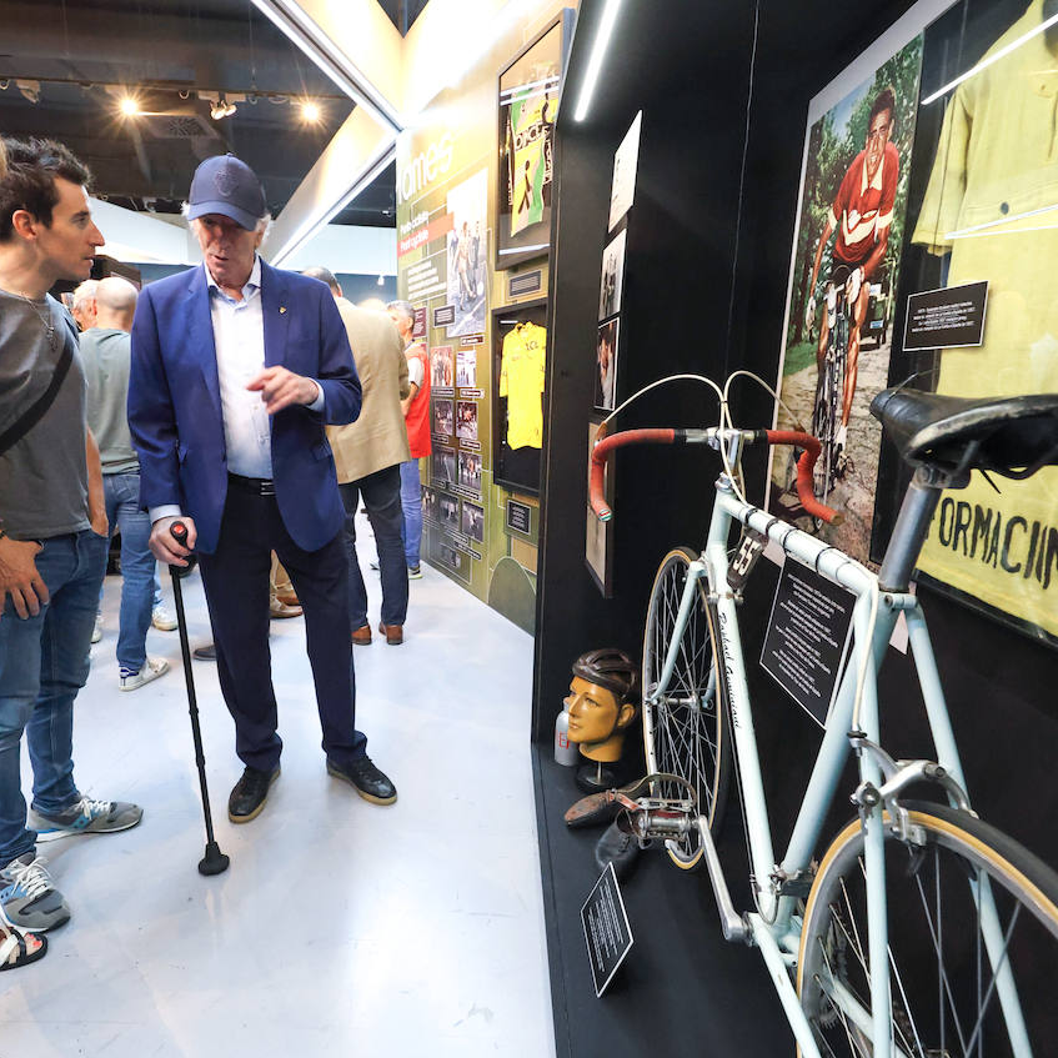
the framed photograph at (x=847, y=284) depth ... 5 ft.
the walking cane depth ... 7 ft.
estimated 3D distance, the framed photograph at (x=847, y=284) to the gray sneaker at (x=86, y=817) ... 7 ft.
